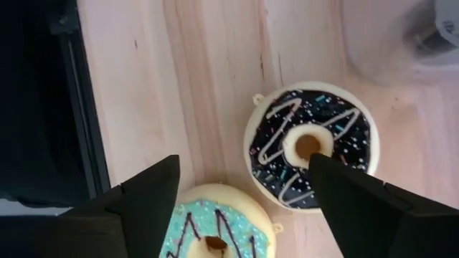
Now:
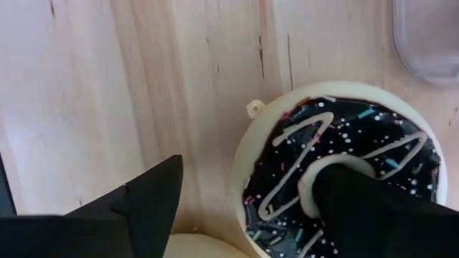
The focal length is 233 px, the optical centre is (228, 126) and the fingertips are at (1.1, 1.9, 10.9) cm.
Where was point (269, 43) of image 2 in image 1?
[267, 59]
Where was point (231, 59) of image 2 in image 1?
[243, 70]
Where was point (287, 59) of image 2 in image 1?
[278, 69]
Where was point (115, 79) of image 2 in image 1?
[171, 84]
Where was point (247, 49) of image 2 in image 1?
[252, 63]
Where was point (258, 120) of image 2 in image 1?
[259, 106]
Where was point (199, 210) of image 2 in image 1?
[223, 171]
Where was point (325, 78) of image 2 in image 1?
[301, 79]
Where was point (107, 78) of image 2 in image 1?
[166, 83]
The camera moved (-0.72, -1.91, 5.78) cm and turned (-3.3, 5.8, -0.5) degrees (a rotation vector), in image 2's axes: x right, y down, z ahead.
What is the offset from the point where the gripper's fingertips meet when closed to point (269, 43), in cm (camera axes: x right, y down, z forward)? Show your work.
Match in image 1: (267, 59)
Lens distortion: small
With the camera's turn undone = (267, 59) rotated by (3.3, -5.8, 0.5) degrees = (244, 45)
Parallax in x = 244 - 269 = -25 px
Pixels from centre = 244 - 228 = 16 px
Depth = (focal length * move right - pixels from centre * move ahead) / parallax = (233 * (-0.72) - 16 * 5.78) / (-25) = (-167.76 - 92.48) / (-25) = -260.24 / (-25) = 10.4 cm
Right of the camera = (x - centre x) * depth / focal length = (269 - 228) * 10.4 / 233 = 1.8 cm
Down from the camera = (y - centre y) * depth / focal length = (43 - 126) * 10.4 / 233 = -3.7 cm
Offset = (right, down, depth) - fingertips = (1.8, -3.7, 10.4) - (1.1, 1.9, 10.9) = (0.7, -5.6, -0.5) cm
Between the fingers? no
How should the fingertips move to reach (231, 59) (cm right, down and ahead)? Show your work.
Match in image 1: (243, 70)
Lens distortion: small
With the camera's turn undone = (243, 70) rotated by (3.3, -5.8, 0.5) degrees = (220, 56)
Parallax in x = 220 - 231 = -11 px
Pixels from centre = 220 - 228 = -8 px
Depth = (focal length * move right - pixels from centre * move ahead) / parallax = (233 * (-0.72) - (-8) * 5.78) / (-11) = (-167.76 - (-46.24)) / (-11) = -121.52 / (-11) = 11.0 cm
Right of the camera = (x - centre x) * depth / focal length = (231 - 228) * 11.0 / 233 = 0.1 cm
Down from the camera = (y - centre y) * depth / focal length = (59 - 126) * 11.0 / 233 = -3.2 cm
Offset = (right, down, depth) - fingertips = (0.1, -3.2, 11.0) - (1.1, 1.9, 10.9) = (-1.0, -5.1, 0.1) cm
Between the fingers? no
